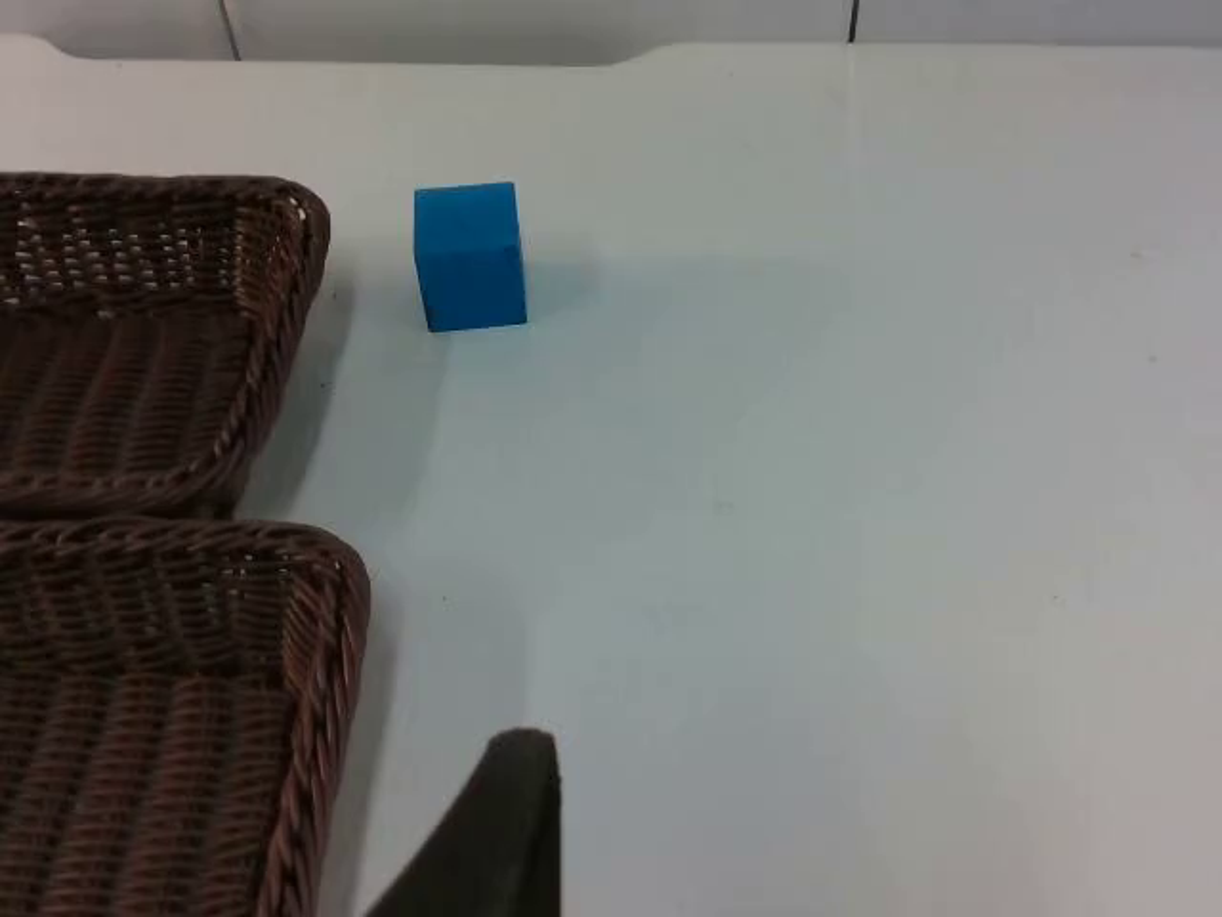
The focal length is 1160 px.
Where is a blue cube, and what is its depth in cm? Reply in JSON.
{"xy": [470, 255], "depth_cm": 54.0}
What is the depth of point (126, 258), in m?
0.560
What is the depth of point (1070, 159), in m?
0.645
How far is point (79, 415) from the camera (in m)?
0.526
